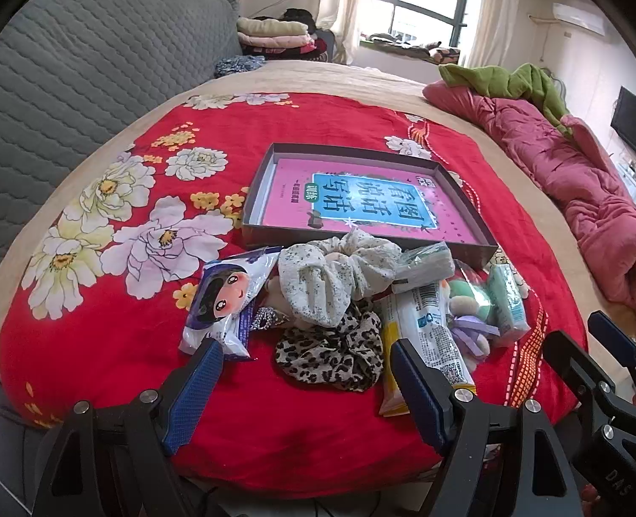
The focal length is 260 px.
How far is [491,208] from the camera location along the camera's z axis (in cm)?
39.3

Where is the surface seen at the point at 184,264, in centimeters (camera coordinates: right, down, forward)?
(-13.1, 0.5, 23.4)

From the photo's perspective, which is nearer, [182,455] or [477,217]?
[182,455]

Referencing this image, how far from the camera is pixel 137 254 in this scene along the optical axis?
23.7 centimetres

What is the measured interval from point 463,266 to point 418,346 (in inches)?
4.67

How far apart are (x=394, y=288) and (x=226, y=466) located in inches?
7.57

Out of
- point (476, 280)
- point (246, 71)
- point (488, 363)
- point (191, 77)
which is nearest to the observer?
point (488, 363)

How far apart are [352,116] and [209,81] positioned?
0.804 meters

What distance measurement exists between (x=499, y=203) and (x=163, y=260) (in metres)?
0.551

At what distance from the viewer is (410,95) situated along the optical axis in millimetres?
994

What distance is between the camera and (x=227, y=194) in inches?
12.90

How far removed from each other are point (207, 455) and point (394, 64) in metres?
3.150

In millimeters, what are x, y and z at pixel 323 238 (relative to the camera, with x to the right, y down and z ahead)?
(5, -19, 255)

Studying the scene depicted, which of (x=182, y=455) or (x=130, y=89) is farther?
(x=130, y=89)

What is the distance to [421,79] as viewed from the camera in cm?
224.4

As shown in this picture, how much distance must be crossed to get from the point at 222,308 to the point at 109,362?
5.16 inches

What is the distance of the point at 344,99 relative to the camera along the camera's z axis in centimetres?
62.1

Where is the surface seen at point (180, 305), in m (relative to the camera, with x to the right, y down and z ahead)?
(-0.122, 0.041, 0.207)

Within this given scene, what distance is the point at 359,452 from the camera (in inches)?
6.08

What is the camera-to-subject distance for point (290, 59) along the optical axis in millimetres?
1422

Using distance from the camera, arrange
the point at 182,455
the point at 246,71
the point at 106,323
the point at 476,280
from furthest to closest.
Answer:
1. the point at 246,71
2. the point at 476,280
3. the point at 106,323
4. the point at 182,455

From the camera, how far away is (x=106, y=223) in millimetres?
263

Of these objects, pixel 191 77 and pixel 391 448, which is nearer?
pixel 391 448
